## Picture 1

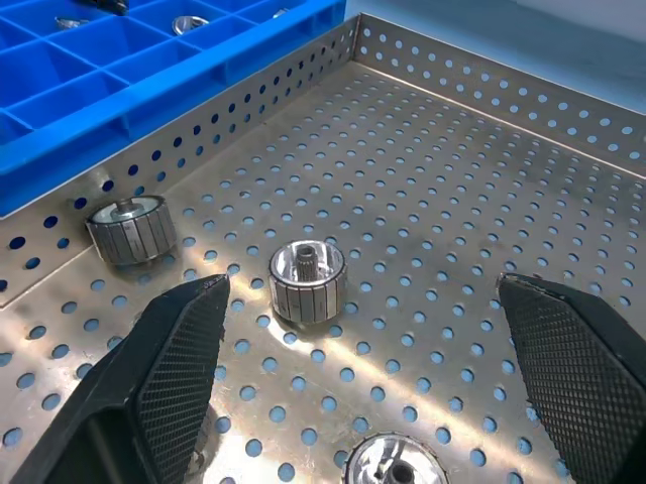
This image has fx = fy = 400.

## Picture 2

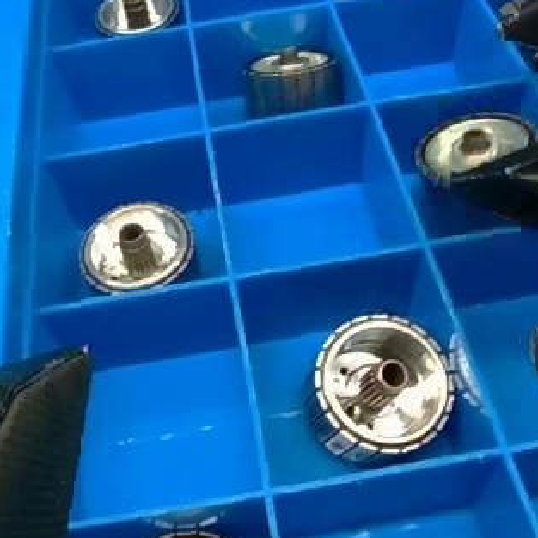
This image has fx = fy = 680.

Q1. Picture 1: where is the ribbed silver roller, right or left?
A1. left

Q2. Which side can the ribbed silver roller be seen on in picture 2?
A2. right

